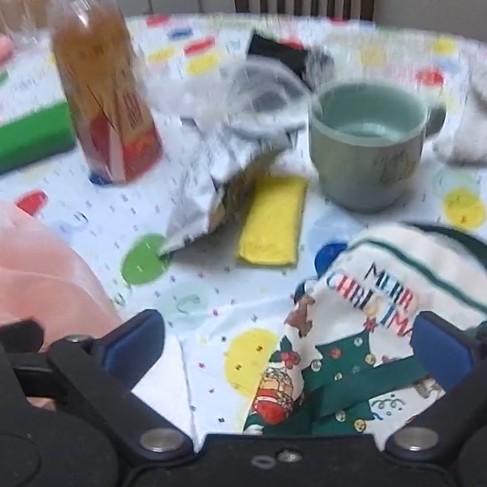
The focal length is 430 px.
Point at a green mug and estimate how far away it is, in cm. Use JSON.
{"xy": [356, 151], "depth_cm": 28.2}
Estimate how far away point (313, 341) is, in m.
0.23
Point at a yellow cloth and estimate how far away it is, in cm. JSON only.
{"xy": [269, 236], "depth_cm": 30.2}
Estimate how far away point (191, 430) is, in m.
0.22
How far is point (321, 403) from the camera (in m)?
0.21
